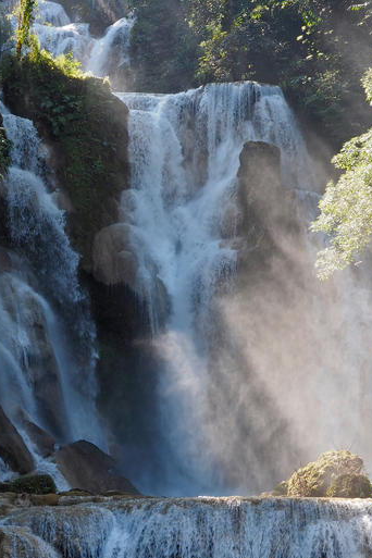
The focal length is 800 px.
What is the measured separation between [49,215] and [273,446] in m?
9.53

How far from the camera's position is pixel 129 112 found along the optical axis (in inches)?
1124

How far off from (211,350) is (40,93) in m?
10.4

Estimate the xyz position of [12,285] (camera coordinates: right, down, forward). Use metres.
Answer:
(-4.83, 0.19, 22.17)

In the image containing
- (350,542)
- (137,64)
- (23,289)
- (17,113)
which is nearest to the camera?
(350,542)

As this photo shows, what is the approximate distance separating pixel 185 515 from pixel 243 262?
41.6 ft

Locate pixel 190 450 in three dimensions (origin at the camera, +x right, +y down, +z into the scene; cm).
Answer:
(15, 511, 2337)

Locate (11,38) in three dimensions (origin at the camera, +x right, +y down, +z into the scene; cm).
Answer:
(-699, -952, 3294)

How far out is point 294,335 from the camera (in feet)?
79.0

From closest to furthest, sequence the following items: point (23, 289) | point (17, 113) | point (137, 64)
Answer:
1. point (23, 289)
2. point (17, 113)
3. point (137, 64)

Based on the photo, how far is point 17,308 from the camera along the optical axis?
21.8 metres

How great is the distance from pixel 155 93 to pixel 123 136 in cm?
875

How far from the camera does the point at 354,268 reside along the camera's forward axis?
2518 cm

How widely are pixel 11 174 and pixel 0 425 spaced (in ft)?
28.7

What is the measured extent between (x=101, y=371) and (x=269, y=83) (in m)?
15.4

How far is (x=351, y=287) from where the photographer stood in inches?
974

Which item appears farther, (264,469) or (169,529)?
(264,469)

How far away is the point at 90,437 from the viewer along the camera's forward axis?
73.0 feet

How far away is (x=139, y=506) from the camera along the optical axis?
1320 centimetres

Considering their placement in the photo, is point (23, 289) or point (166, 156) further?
point (166, 156)

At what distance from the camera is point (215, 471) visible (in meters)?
23.0

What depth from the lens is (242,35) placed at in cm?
3327
